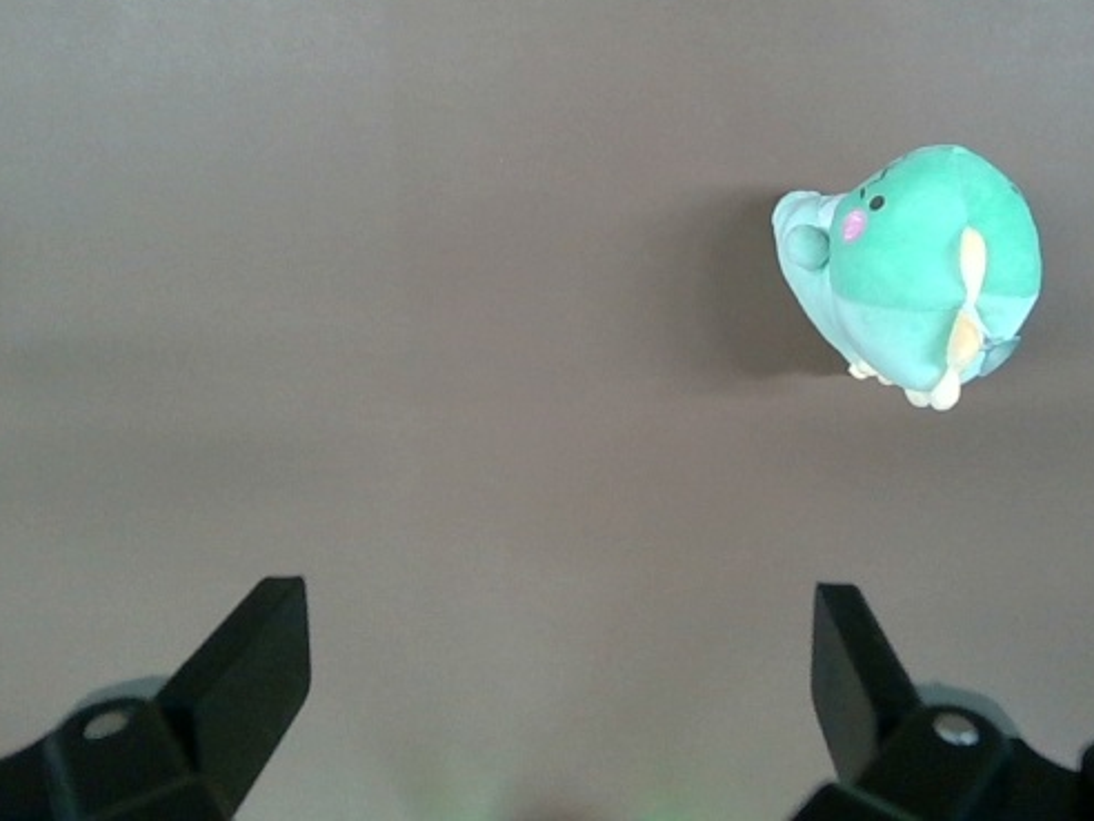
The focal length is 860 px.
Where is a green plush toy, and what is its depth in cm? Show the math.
Location: (915, 270)
Edges: (882, 171), (960, 396)
Size in pixels = sqrt((960 - 882)^2 + (396 - 171)^2) = 238 px
Physical size: about 11.9 cm
Depth = focal length * physical size / size in pixels = 860 * 11.9 / 238 = 43.0 cm
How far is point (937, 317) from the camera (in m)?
0.412
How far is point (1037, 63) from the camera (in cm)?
56.2
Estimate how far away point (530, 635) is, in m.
0.642
